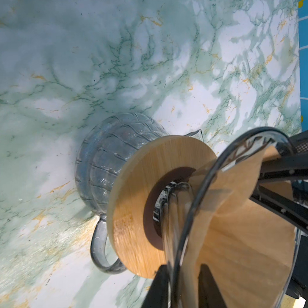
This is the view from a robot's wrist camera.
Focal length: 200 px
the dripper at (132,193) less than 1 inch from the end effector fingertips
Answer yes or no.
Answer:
No
